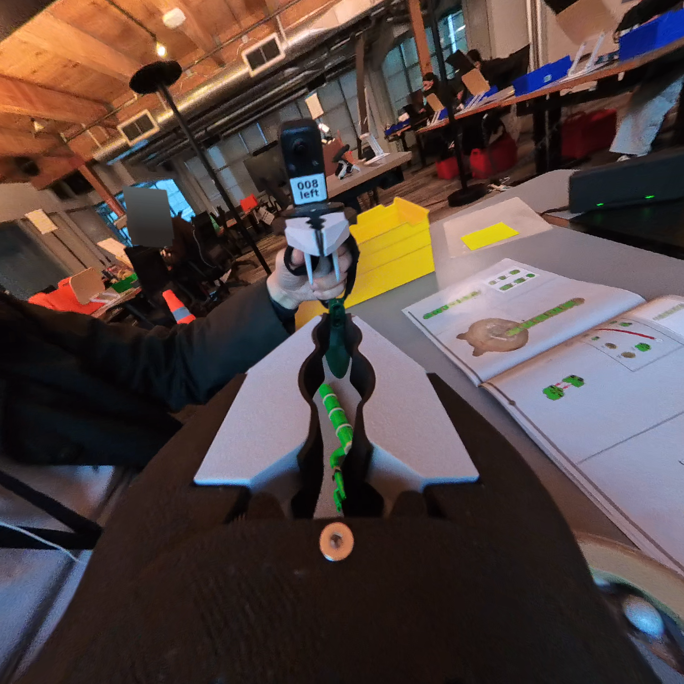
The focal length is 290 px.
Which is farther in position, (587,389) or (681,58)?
(681,58)

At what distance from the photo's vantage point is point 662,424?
7.44 inches

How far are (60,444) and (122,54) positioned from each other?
648.8 centimetres

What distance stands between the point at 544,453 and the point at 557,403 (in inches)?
1.62

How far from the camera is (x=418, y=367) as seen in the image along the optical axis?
0.098m

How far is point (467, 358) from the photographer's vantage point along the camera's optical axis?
0.305m

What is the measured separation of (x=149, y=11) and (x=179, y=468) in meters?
6.244

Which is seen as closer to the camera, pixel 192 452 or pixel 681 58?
pixel 192 452

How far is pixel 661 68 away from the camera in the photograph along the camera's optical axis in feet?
5.242

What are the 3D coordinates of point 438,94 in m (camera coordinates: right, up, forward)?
(1.226, 3.148, 3.651)

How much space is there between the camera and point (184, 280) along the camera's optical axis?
10.549ft

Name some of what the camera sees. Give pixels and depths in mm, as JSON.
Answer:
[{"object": "bright green bamboo stalk", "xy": [336, 418], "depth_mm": 294}]

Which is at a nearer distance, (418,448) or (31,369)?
(418,448)

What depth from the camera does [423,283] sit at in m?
0.479

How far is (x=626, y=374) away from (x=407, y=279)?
32.9 centimetres

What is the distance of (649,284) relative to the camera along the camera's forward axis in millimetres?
287

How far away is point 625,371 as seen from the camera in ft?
0.714

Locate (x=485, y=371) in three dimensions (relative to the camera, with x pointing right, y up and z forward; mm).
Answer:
(140, -29, 280)
